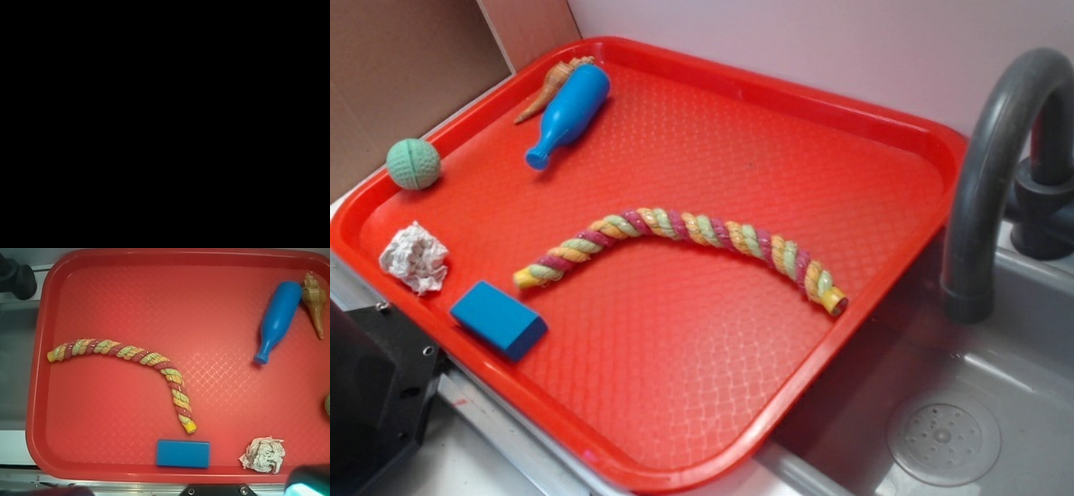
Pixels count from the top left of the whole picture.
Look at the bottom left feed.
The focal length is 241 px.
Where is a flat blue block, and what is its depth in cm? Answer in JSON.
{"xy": [184, 453], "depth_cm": 27.9}
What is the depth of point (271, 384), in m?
0.302
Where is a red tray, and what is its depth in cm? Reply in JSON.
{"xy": [194, 270], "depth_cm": 31.9}
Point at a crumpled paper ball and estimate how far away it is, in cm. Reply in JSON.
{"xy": [264, 454], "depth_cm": 26.4}
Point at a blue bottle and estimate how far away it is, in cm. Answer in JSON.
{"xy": [278, 321], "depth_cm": 28.6}
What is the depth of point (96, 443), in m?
0.289
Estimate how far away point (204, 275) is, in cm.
31.8
